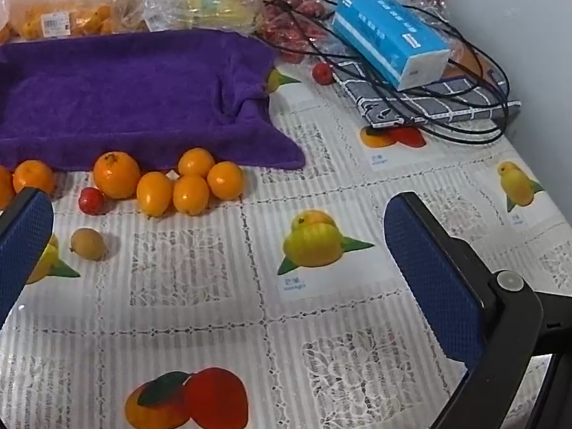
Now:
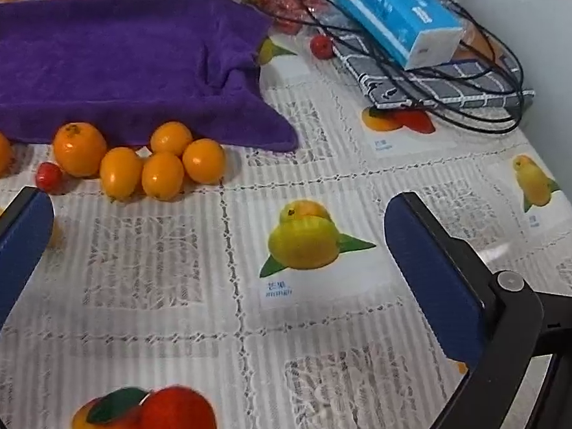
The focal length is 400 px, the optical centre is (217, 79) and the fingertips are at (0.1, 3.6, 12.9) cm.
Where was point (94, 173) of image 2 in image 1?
[131, 195]
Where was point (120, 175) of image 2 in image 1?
[155, 195]
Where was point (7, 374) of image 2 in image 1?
[65, 370]
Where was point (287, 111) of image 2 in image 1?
[294, 133]
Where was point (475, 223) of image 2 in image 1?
[462, 223]
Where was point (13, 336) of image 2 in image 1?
[69, 337]
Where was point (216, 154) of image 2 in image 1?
[235, 174]
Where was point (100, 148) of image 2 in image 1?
[135, 174]
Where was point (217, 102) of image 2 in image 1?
[233, 130]
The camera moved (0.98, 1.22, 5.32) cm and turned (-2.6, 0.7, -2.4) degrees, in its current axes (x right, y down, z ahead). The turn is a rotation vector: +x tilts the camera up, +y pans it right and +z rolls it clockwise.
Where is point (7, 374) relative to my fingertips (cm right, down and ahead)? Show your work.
Match in image 1: (65, 370)
Lens distortion: too large to triangulate
Depth by eye ≈ 17.0 cm
Right of the camera ≈ -13.0 cm
Down from the camera ≈ 18.1 cm
From the fingertips = (right, down, depth) - fingertips = (-13.0, 18.1, 17.0) - (0.1, 3.6, 12.9) = (-13.1, 14.5, 4.1) cm
Between the fingers? no
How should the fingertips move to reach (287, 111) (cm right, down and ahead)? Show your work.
Match in image 1: (294, 133)
Lens distortion: small
With the camera's turn undone = (294, 133) rotated by (2.6, -0.7, 2.4) degrees = (287, 118)
Parallax in y = 118 - 111 = 7 px, too small to triangulate
Depth by eye ≈ 37.7 cm
Right of the camera = (x - centre x) * depth / focal length = (287 - 217) * 37.7 / 400 = 6.6 cm
Down from the camera = (y - centre y) * depth / focal length = (111 - 79) * 37.7 / 400 = 3.0 cm
From the fingertips = (right, down, depth) - fingertips = (6.6, 3.0, 37.7) - (0.1, 3.6, 12.9) = (6.5, -0.6, 24.8) cm
Between the fingers? no
